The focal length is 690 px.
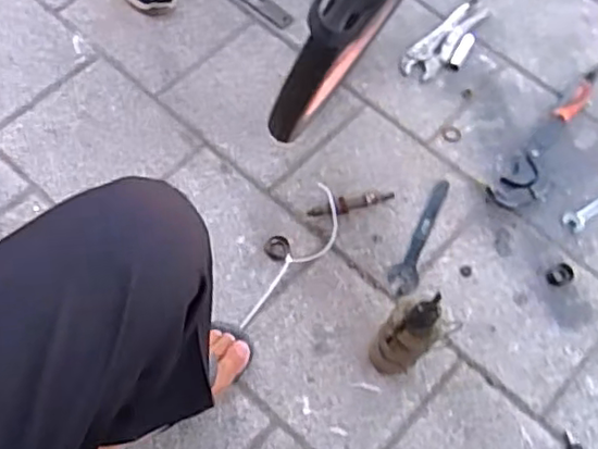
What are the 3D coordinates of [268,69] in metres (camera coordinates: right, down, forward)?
(-0.056, -0.262, 1.177)

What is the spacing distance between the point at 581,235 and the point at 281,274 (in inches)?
18.67

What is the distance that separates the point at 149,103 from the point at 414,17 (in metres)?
0.506

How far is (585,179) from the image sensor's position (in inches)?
46.12

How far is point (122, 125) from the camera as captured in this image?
3.557 ft

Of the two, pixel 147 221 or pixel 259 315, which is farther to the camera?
pixel 259 315

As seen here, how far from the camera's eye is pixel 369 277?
103.5 centimetres

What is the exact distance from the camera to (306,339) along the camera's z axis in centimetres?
97.9

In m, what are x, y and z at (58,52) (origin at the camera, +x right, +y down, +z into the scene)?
(-0.405, -0.288, 1.124)

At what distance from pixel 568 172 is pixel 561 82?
0.619ft

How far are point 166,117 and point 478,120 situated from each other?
51.5 centimetres

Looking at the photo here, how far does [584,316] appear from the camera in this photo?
1.063 metres

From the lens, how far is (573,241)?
112.2 cm

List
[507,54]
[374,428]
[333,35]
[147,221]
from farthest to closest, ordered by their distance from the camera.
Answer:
[507,54]
[374,428]
[333,35]
[147,221]

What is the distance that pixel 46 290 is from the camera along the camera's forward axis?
1.407ft

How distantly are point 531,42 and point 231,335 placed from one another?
0.769m

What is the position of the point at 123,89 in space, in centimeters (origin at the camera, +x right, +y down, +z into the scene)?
(-28.9, -22.1, 110.9)

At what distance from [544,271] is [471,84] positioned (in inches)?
13.50

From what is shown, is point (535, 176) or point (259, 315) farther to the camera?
point (535, 176)

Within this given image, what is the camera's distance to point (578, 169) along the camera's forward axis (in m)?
1.175

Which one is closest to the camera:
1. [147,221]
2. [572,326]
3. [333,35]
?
[147,221]

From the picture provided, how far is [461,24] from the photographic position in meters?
1.277

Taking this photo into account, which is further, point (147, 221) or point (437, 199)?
point (437, 199)
